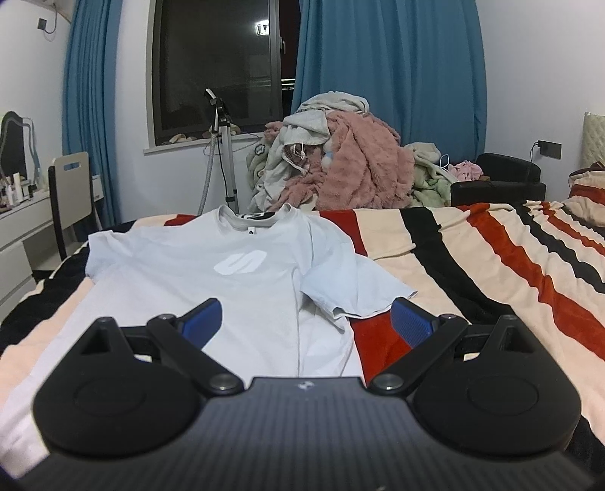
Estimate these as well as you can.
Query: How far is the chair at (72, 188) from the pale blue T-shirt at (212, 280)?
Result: 1.199 meters
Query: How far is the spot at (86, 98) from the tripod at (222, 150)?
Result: 1.192 meters
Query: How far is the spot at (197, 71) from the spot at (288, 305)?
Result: 1.860 meters
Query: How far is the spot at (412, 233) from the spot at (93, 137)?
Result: 1.987 meters
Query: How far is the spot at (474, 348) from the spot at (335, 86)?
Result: 1.760 meters
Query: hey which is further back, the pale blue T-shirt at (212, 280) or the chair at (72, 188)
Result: the chair
